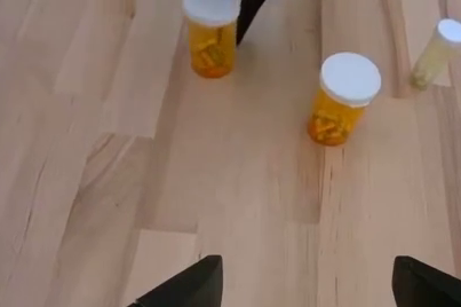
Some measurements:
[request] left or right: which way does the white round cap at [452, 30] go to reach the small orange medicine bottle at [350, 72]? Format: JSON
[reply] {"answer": "left"}
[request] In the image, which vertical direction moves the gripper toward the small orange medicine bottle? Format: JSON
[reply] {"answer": "up"}
